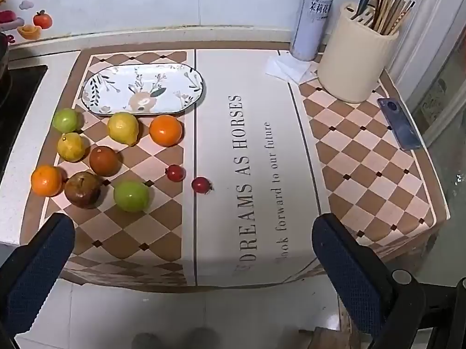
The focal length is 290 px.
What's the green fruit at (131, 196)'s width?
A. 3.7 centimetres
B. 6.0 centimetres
B
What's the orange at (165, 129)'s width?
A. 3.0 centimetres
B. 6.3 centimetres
B
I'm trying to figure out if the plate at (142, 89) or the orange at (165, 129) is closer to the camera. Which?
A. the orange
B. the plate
A
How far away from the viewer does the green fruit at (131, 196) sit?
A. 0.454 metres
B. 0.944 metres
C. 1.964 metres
A
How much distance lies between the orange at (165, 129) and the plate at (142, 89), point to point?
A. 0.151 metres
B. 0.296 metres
A
